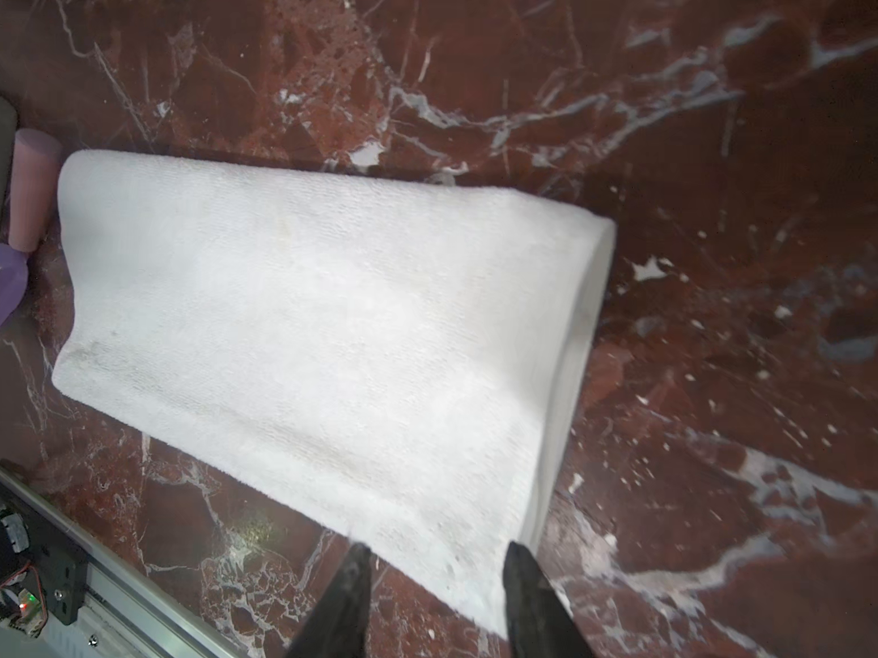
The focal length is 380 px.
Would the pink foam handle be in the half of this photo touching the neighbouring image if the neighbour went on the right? no
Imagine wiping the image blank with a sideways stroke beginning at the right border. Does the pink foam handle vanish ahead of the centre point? no
